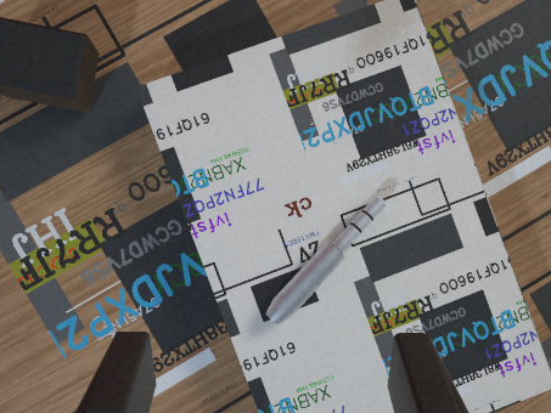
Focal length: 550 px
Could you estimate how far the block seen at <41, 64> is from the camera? The depth is 23.0 cm.
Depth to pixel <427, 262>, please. 24.9 cm.
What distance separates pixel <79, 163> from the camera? It's about 25.6 cm away.
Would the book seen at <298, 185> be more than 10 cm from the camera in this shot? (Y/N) Y
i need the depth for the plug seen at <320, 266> It's 23.3 cm away.
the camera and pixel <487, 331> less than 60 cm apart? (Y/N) Y
